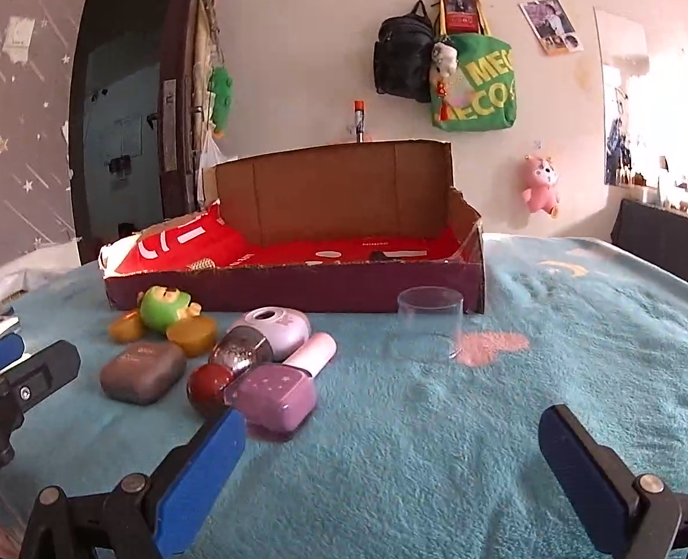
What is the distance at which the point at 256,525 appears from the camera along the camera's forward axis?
0.096 metres

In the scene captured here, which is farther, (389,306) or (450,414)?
(389,306)

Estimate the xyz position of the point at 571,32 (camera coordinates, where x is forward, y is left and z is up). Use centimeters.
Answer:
(101.0, -90.5, 109.1)

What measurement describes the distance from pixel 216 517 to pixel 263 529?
0.019 m

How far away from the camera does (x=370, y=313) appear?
26.3 cm

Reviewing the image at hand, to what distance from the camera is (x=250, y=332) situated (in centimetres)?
18.9

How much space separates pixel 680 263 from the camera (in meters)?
0.775

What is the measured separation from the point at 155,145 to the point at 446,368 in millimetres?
4452

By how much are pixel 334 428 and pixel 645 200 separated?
5.258 ft

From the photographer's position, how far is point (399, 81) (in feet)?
3.658

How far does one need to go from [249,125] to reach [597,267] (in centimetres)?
142.7

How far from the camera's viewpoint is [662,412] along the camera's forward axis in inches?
4.30

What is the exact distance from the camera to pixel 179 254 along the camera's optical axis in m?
0.415

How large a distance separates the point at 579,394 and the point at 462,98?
120.2 cm

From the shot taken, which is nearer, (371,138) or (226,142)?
(371,138)

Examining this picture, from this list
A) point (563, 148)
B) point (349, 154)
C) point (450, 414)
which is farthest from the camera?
point (563, 148)

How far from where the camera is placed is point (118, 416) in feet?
0.506

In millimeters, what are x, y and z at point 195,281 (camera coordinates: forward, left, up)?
(273, 122, 0)

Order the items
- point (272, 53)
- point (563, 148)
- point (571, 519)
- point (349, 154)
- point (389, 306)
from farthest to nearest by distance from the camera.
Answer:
point (272, 53) > point (563, 148) > point (349, 154) > point (389, 306) > point (571, 519)

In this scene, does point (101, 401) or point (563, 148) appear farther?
point (563, 148)

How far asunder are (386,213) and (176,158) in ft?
1.901

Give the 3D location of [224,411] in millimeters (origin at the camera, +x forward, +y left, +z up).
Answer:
(103, 39, -40)

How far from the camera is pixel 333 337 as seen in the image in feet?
0.756
